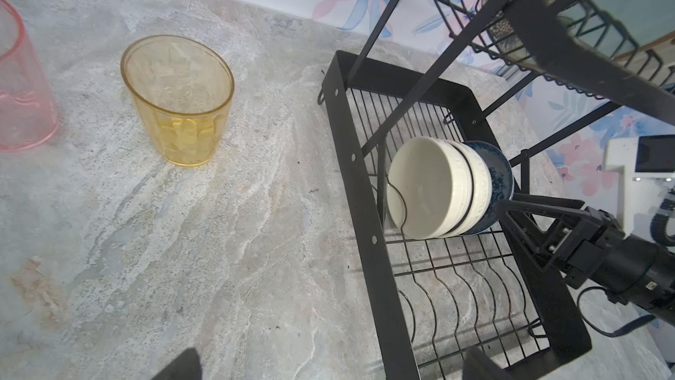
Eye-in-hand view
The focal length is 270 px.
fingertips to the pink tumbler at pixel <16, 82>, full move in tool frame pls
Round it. left by 9 inches, up by 3 inches, forward by 6 inches
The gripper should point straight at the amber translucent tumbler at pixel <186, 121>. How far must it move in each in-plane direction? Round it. left by 5 inches, up by 2 inches
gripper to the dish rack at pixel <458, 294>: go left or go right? right
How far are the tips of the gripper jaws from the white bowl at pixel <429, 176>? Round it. approximately 10 inches
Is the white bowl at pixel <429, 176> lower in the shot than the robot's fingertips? no
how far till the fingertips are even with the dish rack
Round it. approximately 9 inches
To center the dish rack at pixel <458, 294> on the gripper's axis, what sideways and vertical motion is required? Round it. right by 7 inches, down by 7 inches
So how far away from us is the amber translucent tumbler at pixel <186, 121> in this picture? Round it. approximately 9 inches
